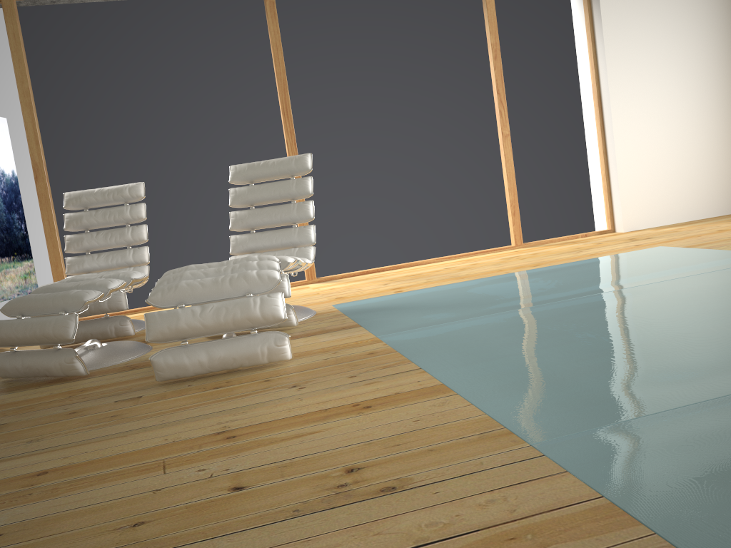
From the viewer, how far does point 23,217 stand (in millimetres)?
28766

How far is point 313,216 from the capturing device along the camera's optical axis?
392 cm

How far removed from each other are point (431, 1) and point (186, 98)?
2.19 m

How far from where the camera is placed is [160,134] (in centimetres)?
488

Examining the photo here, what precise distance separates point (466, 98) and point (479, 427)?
4.23 meters

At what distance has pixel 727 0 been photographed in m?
5.85

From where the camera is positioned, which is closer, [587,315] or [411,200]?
[587,315]

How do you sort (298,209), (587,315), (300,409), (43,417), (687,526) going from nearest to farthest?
1. (687,526)
2. (300,409)
3. (43,417)
4. (587,315)
5. (298,209)

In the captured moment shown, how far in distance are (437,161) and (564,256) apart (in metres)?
1.39

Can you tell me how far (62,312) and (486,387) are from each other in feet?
6.71

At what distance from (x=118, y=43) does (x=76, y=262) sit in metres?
1.71

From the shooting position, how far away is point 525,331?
8.58ft

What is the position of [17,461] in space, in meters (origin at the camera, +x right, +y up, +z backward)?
(-1.05, -0.62, -1.91)

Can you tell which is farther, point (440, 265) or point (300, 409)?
point (440, 265)

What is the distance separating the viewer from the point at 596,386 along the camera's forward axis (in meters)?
1.85

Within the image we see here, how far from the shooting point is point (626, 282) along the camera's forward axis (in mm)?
3368

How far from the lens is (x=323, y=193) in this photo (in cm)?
520

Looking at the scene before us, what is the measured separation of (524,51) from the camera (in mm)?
5559

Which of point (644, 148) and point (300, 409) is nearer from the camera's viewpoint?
point (300, 409)

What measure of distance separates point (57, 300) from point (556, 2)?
4773mm

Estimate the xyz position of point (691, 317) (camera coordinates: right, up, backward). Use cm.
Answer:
(127, -24, -247)

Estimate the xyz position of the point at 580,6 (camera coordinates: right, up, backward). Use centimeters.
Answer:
(193, 223, -567)

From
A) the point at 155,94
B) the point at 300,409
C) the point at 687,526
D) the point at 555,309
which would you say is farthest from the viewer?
the point at 155,94
